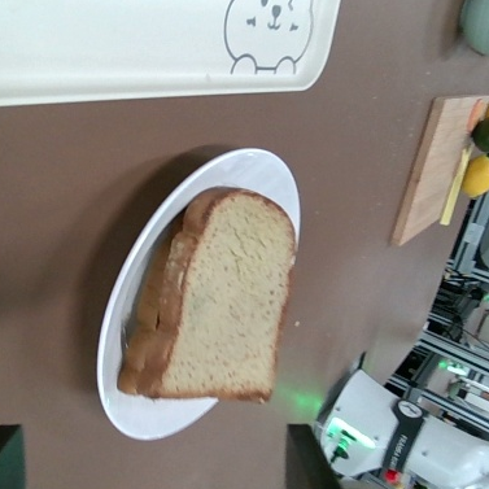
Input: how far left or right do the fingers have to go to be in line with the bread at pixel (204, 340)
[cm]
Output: Right: 2.1 centimeters.
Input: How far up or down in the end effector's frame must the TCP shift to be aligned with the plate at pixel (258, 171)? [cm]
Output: Up: 10.0 centimeters.
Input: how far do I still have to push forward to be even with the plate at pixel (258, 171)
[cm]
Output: 20.1 centimeters.
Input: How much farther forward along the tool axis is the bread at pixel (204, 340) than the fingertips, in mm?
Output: 157 millimeters.
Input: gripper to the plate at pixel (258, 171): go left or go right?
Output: Right.
